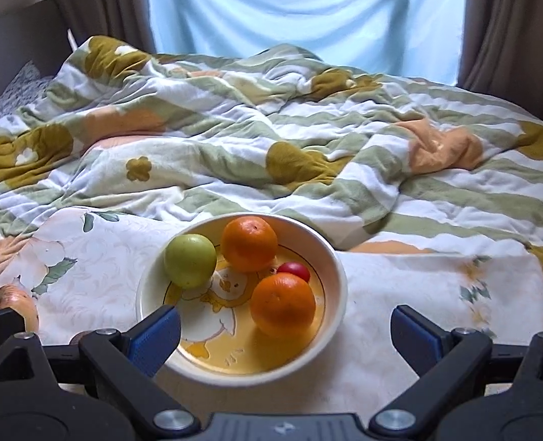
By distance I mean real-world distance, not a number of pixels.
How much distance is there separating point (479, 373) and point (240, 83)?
109.2cm

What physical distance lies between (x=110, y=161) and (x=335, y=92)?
26.40 inches

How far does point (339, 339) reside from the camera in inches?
13.11

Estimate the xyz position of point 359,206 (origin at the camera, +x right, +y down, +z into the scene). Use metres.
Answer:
(0.155, -0.025, 0.655)

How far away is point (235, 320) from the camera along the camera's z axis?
350 mm

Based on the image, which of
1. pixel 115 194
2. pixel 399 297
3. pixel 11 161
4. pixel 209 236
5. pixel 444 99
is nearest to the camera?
pixel 399 297

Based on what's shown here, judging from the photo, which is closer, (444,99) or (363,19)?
(444,99)

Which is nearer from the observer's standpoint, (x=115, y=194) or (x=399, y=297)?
(x=399, y=297)

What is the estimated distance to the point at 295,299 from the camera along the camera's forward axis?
0.310m

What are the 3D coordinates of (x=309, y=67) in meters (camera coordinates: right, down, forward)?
(0.122, -0.504, 1.167)

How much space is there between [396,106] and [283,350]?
0.868m

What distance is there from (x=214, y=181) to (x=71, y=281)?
1.502 ft

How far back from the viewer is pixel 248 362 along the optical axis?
1.039 ft

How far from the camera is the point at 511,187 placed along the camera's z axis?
2.389ft

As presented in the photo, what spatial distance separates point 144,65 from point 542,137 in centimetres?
118.9

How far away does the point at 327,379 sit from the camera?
0.305m

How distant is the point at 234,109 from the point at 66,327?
745mm

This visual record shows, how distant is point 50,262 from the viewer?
1.396 feet

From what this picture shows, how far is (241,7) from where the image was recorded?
4.527 ft

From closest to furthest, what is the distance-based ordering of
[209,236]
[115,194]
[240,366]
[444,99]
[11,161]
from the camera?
[240,366] < [209,236] < [115,194] < [11,161] < [444,99]

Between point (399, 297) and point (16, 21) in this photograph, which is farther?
point (16, 21)

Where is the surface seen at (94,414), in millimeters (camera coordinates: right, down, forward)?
(-31, 34, 54)

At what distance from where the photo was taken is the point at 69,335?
347 millimetres
